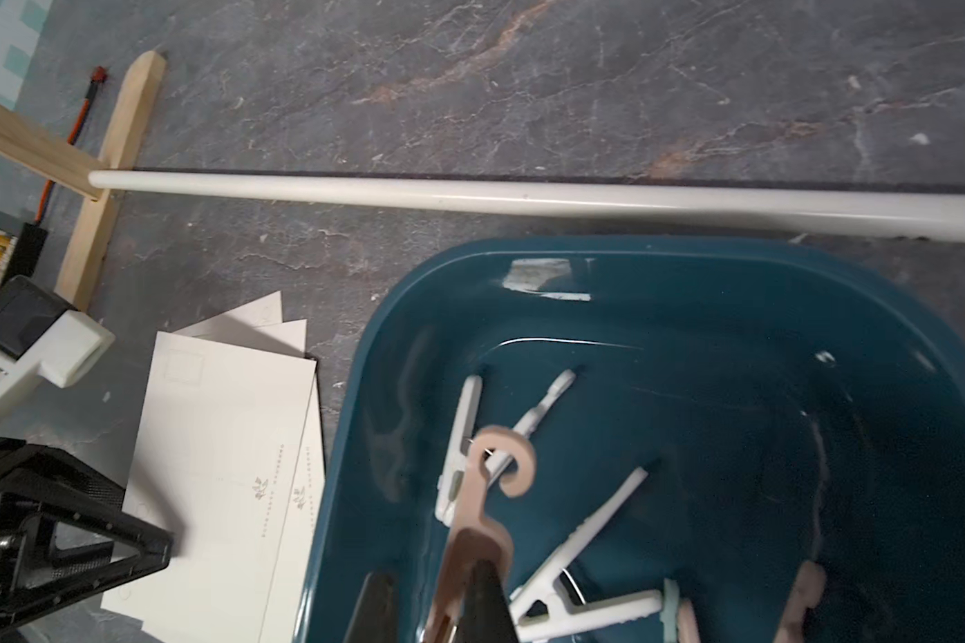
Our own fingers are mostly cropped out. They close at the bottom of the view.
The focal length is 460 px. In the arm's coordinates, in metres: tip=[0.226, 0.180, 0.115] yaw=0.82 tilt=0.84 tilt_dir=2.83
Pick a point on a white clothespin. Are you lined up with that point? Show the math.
White clothespin: pixel (567, 619)
Spot straight below the gripper: (425, 607)
Error right in the picture ~ 0.012 m
Error up in the picture ~ -0.022 m
Picture right, in the arm's axes = (cos(yaw), sin(yaw)) = (cos(0.82), sin(0.82)) = (0.682, 0.731)
Picture up, in the arm's axes = (-sin(yaw), cos(yaw)) = (-0.731, 0.682)
Move = error right * picture right + error up * picture up = 0.012 * (0.682, 0.731) + (-0.022) * (-0.731, 0.682) = (0.024, -0.006) m
Target = tip + move = (0.226, 0.180) + (0.024, -0.006) = (0.250, 0.174) m
Distance to move = sqrt(0.024**2 + (-0.006)**2) = 0.025 m
Lined up (within 0.02 m)? 0.025 >= 0.02, so no
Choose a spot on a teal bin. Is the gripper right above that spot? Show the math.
Teal bin: pixel (807, 412)
Spot straight below the gripper: (425, 607)
Error right in the picture ~ 0.096 m
Error up in the picture ~ 0.046 m
Picture right, in the arm's axes = (cos(yaw), sin(yaw)) = (cos(0.82), sin(0.82)) = (0.682, 0.731)
Picture up, in the arm's axes = (-sin(yaw), cos(yaw)) = (-0.731, 0.682)
Move = error right * picture right + error up * picture up = 0.096 * (0.682, 0.731) + 0.046 * (-0.731, 0.682) = (0.032, 0.102) m
Target = tip + move = (0.226, 0.180) + (0.032, 0.102) = (0.258, 0.282) m
Distance to move = sqrt(0.032**2 + 0.102**2) = 0.107 m
Lined up (within 0.02 m)? 0.107 >= 0.02, so no
